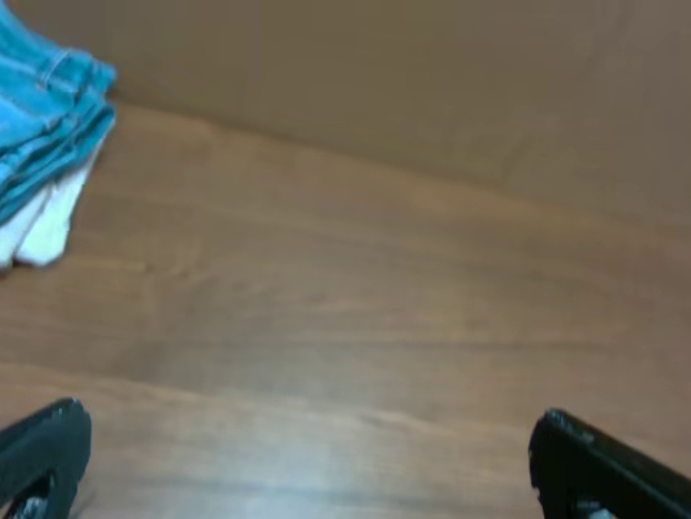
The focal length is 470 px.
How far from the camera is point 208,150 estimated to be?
58.4cm

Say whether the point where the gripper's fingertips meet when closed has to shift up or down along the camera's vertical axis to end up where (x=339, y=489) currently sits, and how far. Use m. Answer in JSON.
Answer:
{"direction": "down", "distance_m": 0.152}

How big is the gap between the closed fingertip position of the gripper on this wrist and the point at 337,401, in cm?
34.6

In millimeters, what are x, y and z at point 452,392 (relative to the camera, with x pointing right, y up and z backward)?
(106, -133, -475)

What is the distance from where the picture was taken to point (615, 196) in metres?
0.754

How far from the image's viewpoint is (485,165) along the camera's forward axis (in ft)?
2.287

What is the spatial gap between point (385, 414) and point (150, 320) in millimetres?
232

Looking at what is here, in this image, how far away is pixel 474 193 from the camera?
2.334ft

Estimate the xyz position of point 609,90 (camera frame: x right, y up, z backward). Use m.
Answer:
(0.332, 0.213, -0.608)

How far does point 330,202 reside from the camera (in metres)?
0.597

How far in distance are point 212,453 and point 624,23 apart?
0.619 metres

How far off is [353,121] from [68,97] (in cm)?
34.7

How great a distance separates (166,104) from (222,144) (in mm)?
95

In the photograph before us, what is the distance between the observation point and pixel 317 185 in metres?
0.609

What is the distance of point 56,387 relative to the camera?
0.353 meters

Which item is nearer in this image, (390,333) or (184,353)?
(184,353)

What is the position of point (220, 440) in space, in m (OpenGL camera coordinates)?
(-0.101, -0.146, -0.371)

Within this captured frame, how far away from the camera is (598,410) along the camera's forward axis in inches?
20.64

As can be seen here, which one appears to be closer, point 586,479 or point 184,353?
point 586,479

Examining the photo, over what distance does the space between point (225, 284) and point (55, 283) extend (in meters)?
0.154

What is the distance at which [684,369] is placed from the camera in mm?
613

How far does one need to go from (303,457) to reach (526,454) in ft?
0.728

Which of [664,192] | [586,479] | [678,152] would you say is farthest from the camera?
[664,192]

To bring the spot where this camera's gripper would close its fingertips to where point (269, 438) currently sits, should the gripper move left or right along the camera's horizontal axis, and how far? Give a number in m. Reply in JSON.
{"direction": "left", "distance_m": 0.056}

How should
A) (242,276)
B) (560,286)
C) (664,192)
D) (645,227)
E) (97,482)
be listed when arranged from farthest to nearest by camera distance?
1. (645,227)
2. (664,192)
3. (560,286)
4. (242,276)
5. (97,482)

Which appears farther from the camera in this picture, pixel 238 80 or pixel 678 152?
pixel 678 152

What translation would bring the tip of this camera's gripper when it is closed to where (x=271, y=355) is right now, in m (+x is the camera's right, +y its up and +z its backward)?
(-0.063, -0.055, -0.339)
